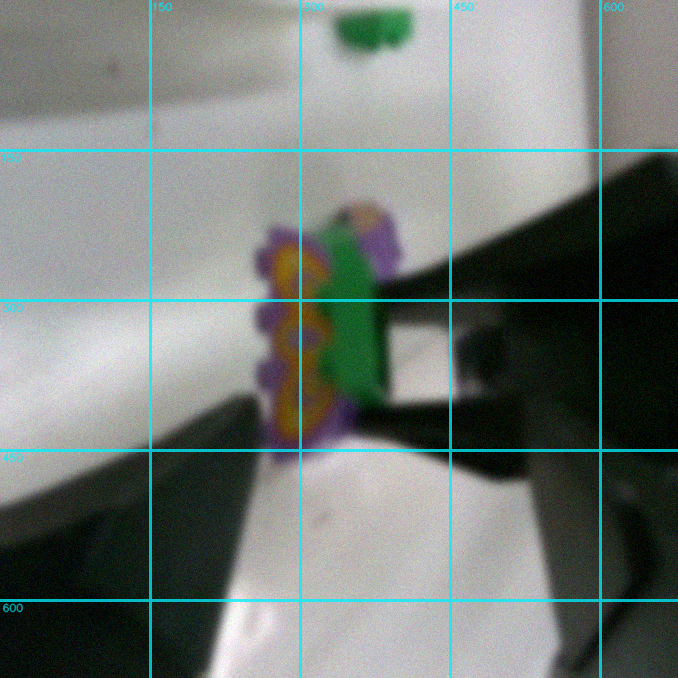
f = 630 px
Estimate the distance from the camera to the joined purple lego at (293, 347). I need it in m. about 0.16 m
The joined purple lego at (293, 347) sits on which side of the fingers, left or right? left
